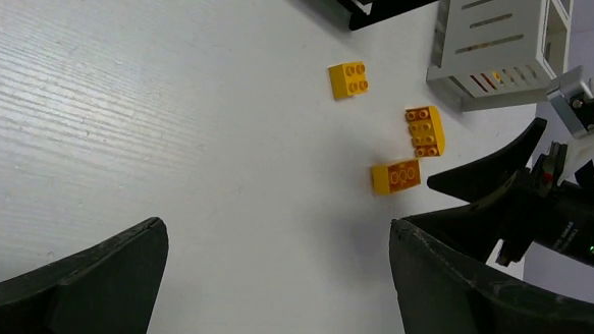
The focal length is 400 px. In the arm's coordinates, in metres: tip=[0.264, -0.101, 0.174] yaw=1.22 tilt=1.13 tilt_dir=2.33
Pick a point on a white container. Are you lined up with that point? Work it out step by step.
White container: pixel (507, 29)
Spot straight below the gripper: (120, 217)
Gap right in the picture ≈ 0.385 m
Gap up in the picture ≈ 0.212 m
Picture right, in the arm's axes = (cos(yaw), sin(yaw)) = (cos(1.22), sin(1.22)) = (0.344, 0.939)
Picture up, in the arm's axes = (-sin(yaw), cos(yaw)) = (-0.939, 0.344)
Move = gap right × picture right + gap up × picture up = 0.385 × (0.344, 0.939) + 0.212 × (-0.939, 0.344) = (-0.067, 0.434) m
Goal = tip + move = (0.264, -0.101) + (-0.067, 0.434) = (0.197, 0.333) m
Length of the move = √((-0.067)² + 0.434²) = 0.439 m
Lined up (within 0.02 m)? 0.439 ≥ 0.02, so no
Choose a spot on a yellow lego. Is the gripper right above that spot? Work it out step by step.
Yellow lego: pixel (349, 81)
Spot straight below the gripper: (120, 217)
Gap right in the picture ≈ 0.208 m
Gap up in the picture ≈ 0.131 m
Picture right, in the arm's axes = (cos(yaw), sin(yaw)) = (cos(1.22), sin(1.22)) = (0.344, 0.939)
Picture up, in the arm's axes = (-sin(yaw), cos(yaw)) = (-0.939, 0.344)
Move = gap right × picture right + gap up × picture up = 0.208 × (0.344, 0.939) + 0.131 × (-0.939, 0.344) = (-0.051, 0.240) m
Goal = tip + move = (0.264, -0.101) + (-0.051, 0.240) = (0.213, 0.139) m
Length of the move = √((-0.051)² + 0.240²) = 0.245 m
Lined up (within 0.02 m)? 0.245 ≥ 0.02, so no
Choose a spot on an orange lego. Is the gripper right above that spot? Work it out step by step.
Orange lego: pixel (398, 176)
Spot straight below the gripper: (120, 217)
Gap right in the picture ≈ 0.290 m
Gap up in the picture ≈ 0.042 m
Picture right, in the arm's axes = (cos(yaw), sin(yaw)) = (cos(1.22), sin(1.22)) = (0.344, 0.939)
Picture up, in the arm's axes = (-sin(yaw), cos(yaw)) = (-0.939, 0.344)
Move = gap right × picture right + gap up × picture up = 0.290 × (0.344, 0.939) + 0.042 × (-0.939, 0.344) = (0.060, 0.287) m
Goal = tip + move = (0.264, -0.101) + (0.060, 0.287) = (0.324, 0.186) m
Length of the move = √(0.060² + 0.287²) = 0.293 m
Lined up (within 0.02 m)? 0.293 ≥ 0.02, so no
